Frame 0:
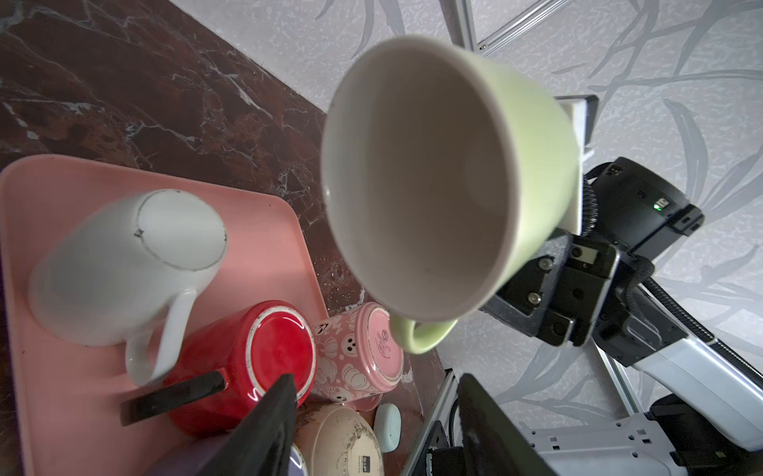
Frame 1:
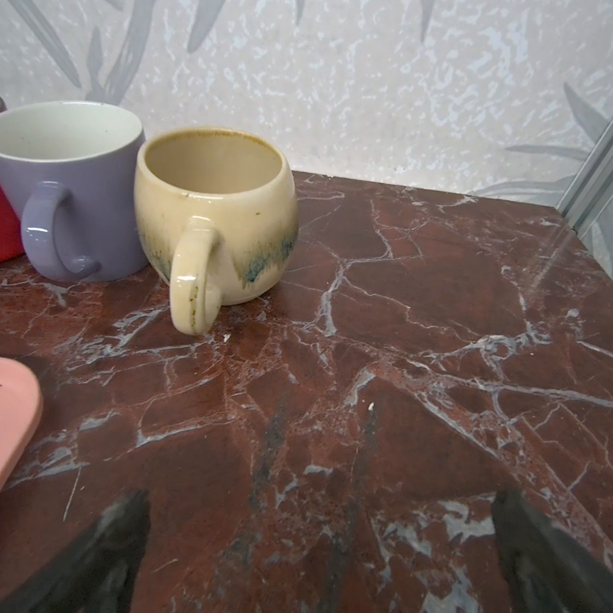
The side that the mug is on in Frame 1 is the left.
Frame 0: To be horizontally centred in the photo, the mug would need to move right.
